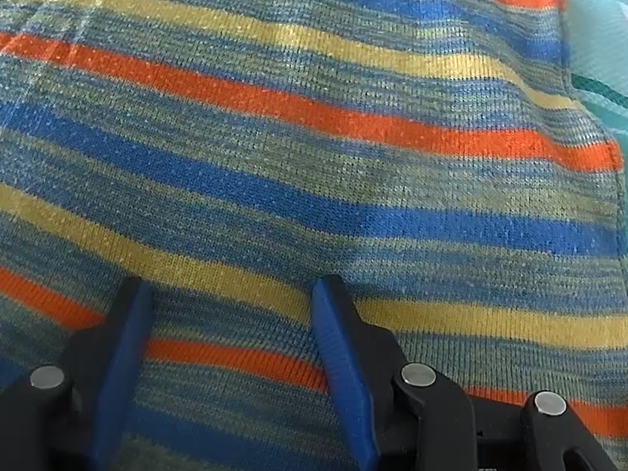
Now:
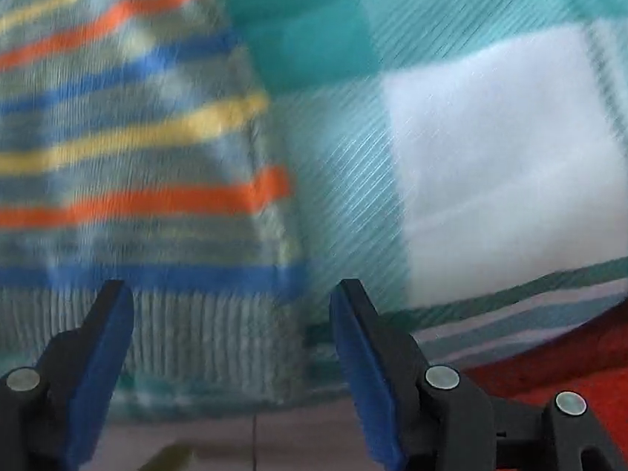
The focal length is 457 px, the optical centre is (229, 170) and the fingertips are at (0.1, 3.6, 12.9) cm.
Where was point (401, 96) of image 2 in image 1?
out of view
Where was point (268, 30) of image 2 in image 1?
out of view
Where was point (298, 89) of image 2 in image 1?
out of view
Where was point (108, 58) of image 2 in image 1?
[489, 201]
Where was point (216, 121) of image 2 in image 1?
[610, 329]
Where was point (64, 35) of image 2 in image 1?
[415, 122]
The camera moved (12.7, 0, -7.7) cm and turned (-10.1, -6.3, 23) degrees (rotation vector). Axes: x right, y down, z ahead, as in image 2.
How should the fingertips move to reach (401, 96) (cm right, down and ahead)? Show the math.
Same point in image 1: out of view, so can't triangulate
Depth: about 13.9 cm
Right of the camera: about 5.6 cm
Down from the camera: about -2.4 cm
From the fingertips = (right, down, depth) - fingertips = (5.6, -2.4, 13.9) - (0.1, 3.6, 12.9) = (5.5, -6.0, 1.0) cm
If I closed now, would that point be between the fingertips? no
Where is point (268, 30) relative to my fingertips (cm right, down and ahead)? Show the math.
Same point in image 1: out of view, so can't triangulate
Depth: about 16.1 cm
Right of the camera: about 1.4 cm
Down from the camera: about -5.1 cm
From the fingertips = (right, down, depth) - fingertips = (1.4, -5.1, 16.1) - (0.1, 3.6, 12.9) = (1.3, -8.7, 3.2) cm
If I closed now, would that point be between the fingertips? no
